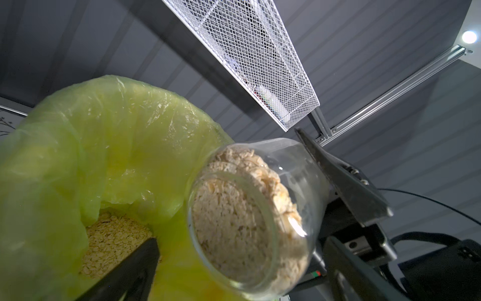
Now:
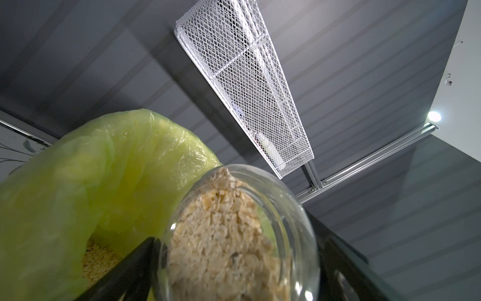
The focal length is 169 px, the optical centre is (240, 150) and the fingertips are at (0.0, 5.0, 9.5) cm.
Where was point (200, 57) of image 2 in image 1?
[180, 6]
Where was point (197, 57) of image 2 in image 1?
[177, 5]
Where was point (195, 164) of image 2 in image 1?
[187, 129]
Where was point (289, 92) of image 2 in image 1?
[286, 33]
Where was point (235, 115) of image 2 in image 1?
[229, 69]
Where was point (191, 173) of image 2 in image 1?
[184, 138]
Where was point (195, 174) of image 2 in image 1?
[190, 139]
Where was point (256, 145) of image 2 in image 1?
[257, 99]
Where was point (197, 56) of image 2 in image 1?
[177, 4]
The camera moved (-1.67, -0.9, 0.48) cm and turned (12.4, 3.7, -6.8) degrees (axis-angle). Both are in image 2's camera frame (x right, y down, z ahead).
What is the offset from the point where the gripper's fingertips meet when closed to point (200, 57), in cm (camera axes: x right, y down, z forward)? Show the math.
In image 1: (180, 6)
Lens distortion: small, but non-square pixels can throw off triangulation
Depth ≈ 23.3 cm
Right of the camera ≈ -5.6 cm
Down from the camera ≈ -12.0 cm
From the fingertips = (right, down, depth) - fingertips = (-5.6, -12.0, 23.3) - (0.0, 5.0, 9.5) = (-5.6, -17.0, 13.8) cm
Between the fingers? no
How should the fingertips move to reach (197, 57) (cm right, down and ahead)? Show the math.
In image 1: (177, 5)
Lens distortion: small, but non-square pixels can throw off triangulation
Depth ≈ 23.1 cm
Right of the camera ≈ -5.9 cm
Down from the camera ≈ -11.9 cm
From the fingertips = (right, down, depth) - fingertips = (-5.9, -11.9, 23.1) - (0.0, 5.0, 9.5) = (-5.9, -16.9, 13.6) cm
Between the fingers? no
